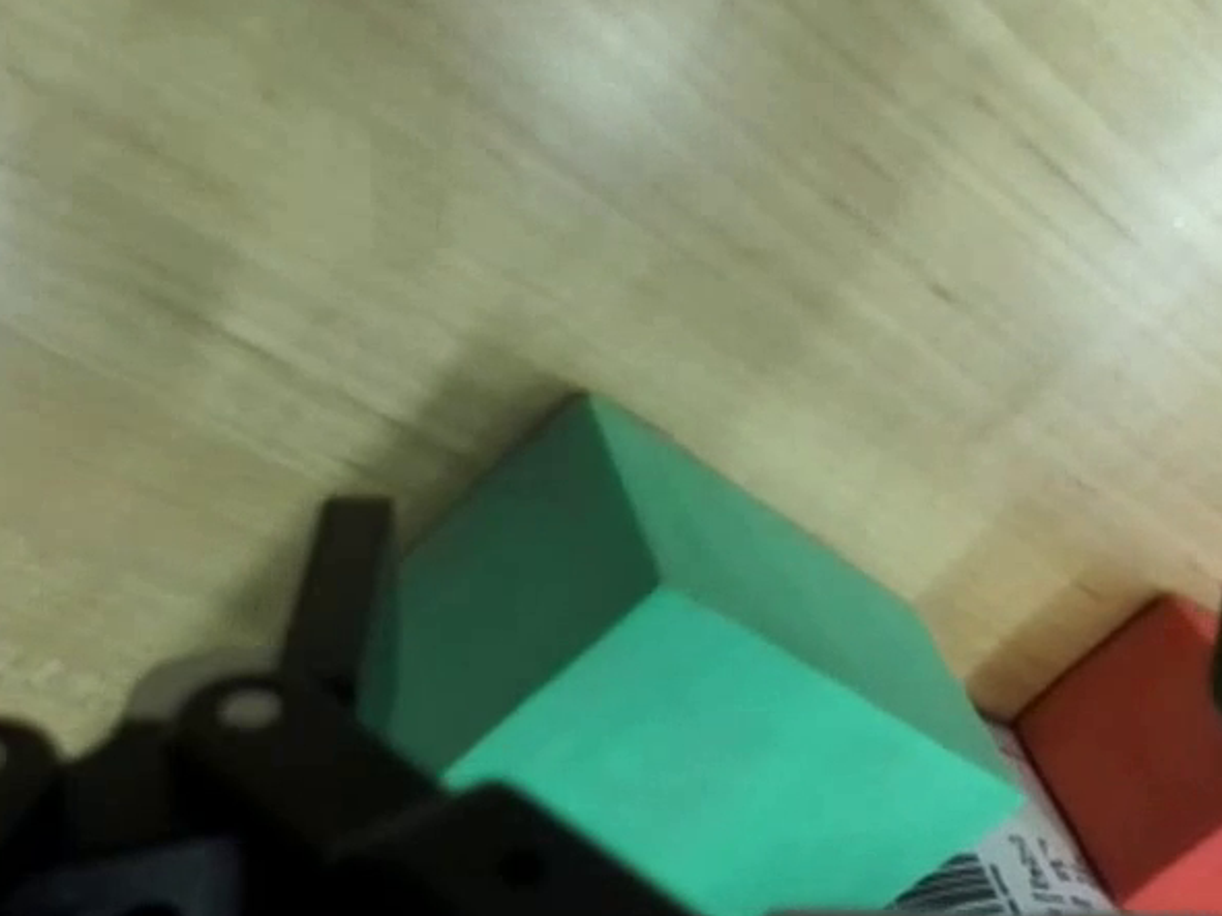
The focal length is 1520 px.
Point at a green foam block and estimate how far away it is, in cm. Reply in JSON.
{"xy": [650, 662], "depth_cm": 17.2}
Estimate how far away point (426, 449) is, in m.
0.197
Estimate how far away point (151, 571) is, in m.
0.200
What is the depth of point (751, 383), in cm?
20.1
